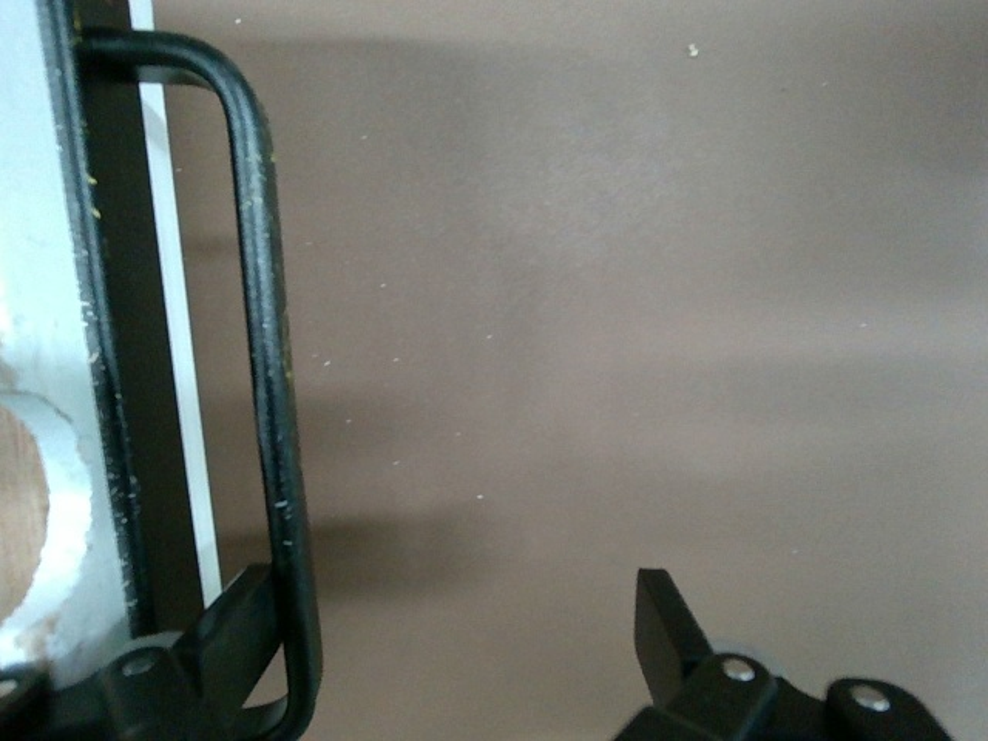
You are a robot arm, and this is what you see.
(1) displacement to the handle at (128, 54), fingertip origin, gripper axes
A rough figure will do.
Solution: Your fingertips get to the handle at (128, 54) if you move the hand 7 centimetres to the left, 13 centimetres up and 3 centimetres back.
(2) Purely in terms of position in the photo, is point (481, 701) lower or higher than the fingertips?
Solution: In the photo, point (481, 701) appears lower than the fingertips.
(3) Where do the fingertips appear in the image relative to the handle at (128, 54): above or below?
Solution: In the image, the fingertips are below the handle at (128, 54).
